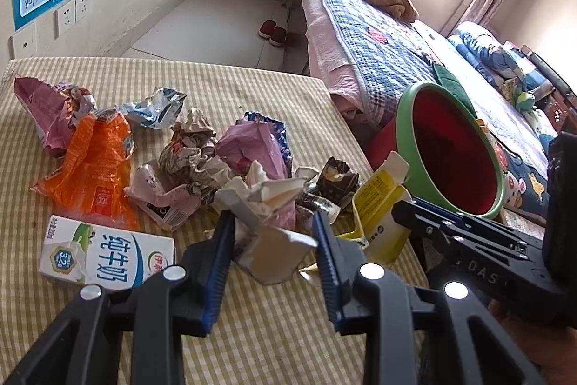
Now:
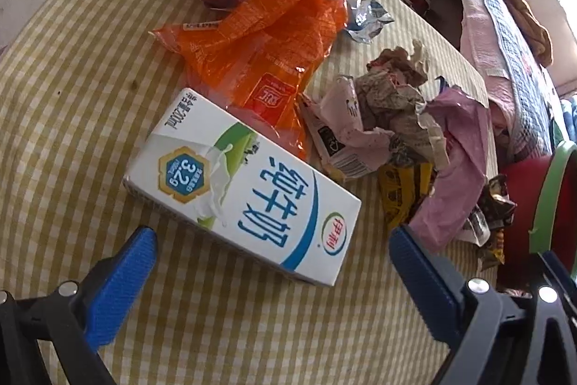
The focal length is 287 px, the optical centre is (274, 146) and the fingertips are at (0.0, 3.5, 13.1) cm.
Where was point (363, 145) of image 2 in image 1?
[171, 202]
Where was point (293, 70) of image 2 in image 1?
[107, 177]
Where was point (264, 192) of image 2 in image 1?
[105, 255]
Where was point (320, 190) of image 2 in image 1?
[139, 242]
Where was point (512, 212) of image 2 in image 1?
[357, 181]
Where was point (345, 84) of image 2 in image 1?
[142, 170]
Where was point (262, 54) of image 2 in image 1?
[89, 176]
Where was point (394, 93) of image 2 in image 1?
[177, 158]
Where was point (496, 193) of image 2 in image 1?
[334, 174]
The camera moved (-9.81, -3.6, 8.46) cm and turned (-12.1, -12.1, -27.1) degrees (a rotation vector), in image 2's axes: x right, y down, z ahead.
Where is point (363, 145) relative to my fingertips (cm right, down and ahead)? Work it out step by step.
In image 1: (171, 202)
Lens distortion: too large to triangulate
Depth ~ 17.6 cm
Right of the camera = (x - centre x) * depth / focal length = (363 - 274) * 17.6 / 287 = 5.5 cm
Down from the camera = (y - centre y) * depth / focal length = (145 - 146) * 17.6 / 287 = -0.1 cm
From the fingertips = (right, down, depth) - fingertips = (5.5, -0.1, 17.6) - (0.0, 3.5, 13.1) = (5.5, -3.6, 4.5) cm
Would closing now pinch that exact spot? no
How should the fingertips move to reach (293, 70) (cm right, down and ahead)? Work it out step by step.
In image 1: (107, 177)
Lens distortion: too large to triangulate
Depth ~ 16.2 cm
Right of the camera = (x - centre x) * depth / focal length = (293 - 274) * 16.2 / 287 = 1.1 cm
Down from the camera = (y - centre y) * depth / focal length = (70 - 146) * 16.2 / 287 = -4.3 cm
From the fingertips = (right, down, depth) - fingertips = (1.1, -4.3, 16.2) - (0.0, 3.5, 13.1) = (1.1, -7.8, 3.1) cm
Would closing now pinch that exact spot? no
